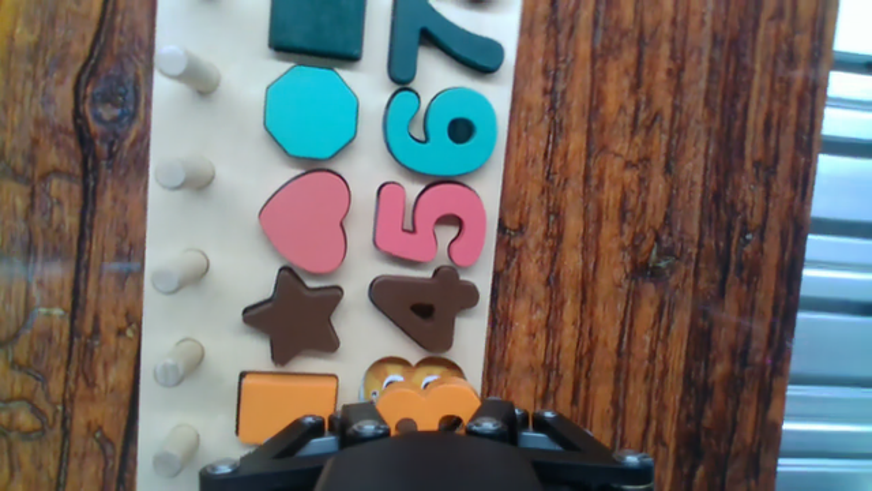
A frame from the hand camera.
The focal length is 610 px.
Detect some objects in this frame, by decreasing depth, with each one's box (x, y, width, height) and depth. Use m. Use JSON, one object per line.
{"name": "brown star block", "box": [369, 266, 111, 87], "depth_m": 0.265}
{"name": "orange rectangle block", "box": [236, 372, 102, 73], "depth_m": 0.257}
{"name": "turquoise number six", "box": [384, 87, 113, 90], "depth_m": 0.256}
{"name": "pink number five", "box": [375, 183, 111, 84], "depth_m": 0.256}
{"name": "brown star block", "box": [243, 267, 100, 99], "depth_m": 0.255}
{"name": "wooden puzzle board", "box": [138, 0, 384, 491], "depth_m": 0.252}
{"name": "pink heart block", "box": [259, 170, 91, 104], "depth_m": 0.249}
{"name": "dark green number seven", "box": [388, 0, 116, 85], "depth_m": 0.245}
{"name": "turquoise octagon block", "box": [264, 65, 94, 95], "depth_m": 0.244}

